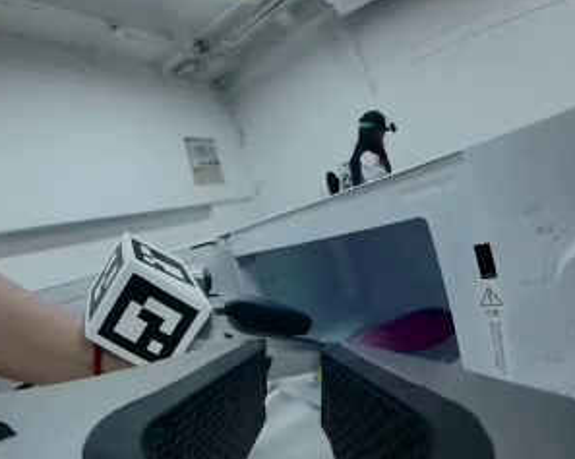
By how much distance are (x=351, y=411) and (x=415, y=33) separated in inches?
114.43

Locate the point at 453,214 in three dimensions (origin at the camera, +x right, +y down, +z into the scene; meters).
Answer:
(0.100, -0.008, 0.162)

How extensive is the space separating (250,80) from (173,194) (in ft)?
5.344

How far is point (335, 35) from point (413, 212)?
298.4 cm

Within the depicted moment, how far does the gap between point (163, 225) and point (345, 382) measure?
255.3cm

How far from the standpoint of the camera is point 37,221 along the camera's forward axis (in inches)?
62.34

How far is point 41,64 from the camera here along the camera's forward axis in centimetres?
161.8

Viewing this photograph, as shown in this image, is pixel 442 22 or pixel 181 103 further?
pixel 181 103

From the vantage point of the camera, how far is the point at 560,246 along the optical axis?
0.319 feet

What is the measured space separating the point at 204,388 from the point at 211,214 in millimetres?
2860

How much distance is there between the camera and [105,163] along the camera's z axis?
6.602 feet

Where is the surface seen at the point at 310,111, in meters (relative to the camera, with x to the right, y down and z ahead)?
(0.236, -1.184, 2.788)

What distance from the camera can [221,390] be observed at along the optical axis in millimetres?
84

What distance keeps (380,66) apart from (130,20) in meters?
2.211

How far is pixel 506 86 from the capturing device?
186.3cm

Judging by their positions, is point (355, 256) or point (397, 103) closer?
point (355, 256)

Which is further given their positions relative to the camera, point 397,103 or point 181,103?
point 181,103

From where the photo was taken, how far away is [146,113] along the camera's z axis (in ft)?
7.718

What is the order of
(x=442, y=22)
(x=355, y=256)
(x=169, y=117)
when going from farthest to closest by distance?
(x=169, y=117) → (x=442, y=22) → (x=355, y=256)

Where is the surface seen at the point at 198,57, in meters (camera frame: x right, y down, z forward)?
(-0.853, -1.614, 2.423)

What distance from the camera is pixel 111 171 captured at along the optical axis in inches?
80.45

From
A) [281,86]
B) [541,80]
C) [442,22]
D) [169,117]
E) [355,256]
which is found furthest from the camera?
[281,86]

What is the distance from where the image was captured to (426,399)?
0.217 ft
